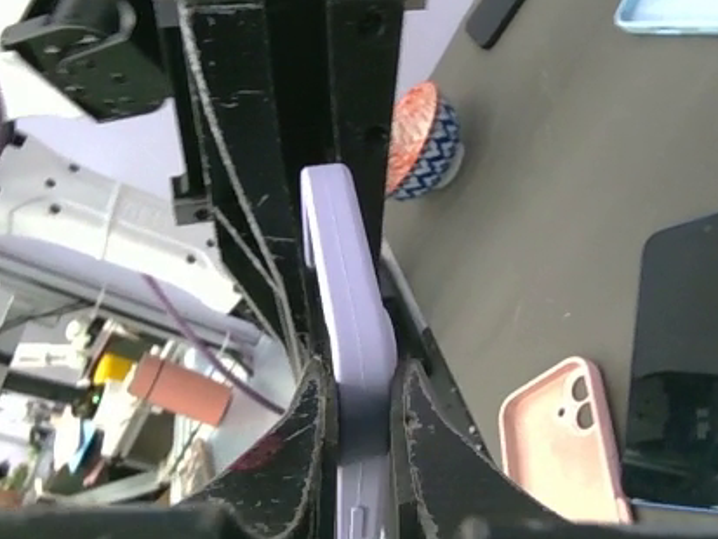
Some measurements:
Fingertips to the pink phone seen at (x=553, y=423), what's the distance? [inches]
11.0
